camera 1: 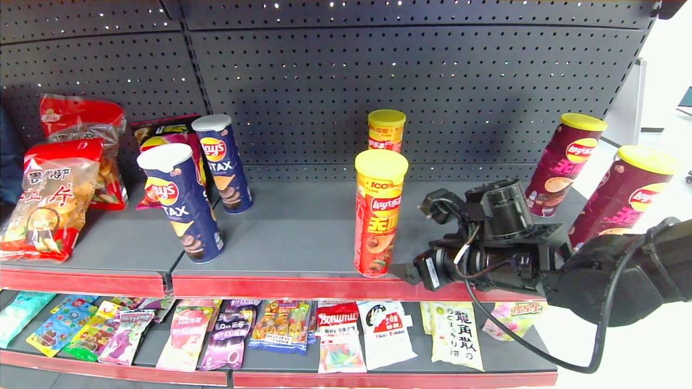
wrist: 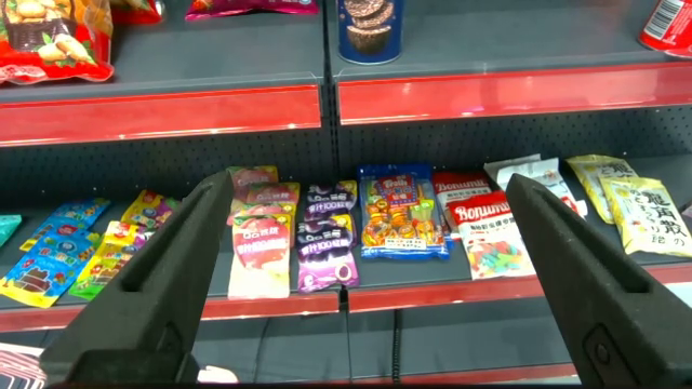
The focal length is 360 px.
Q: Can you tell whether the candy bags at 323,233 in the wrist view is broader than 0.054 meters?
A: yes
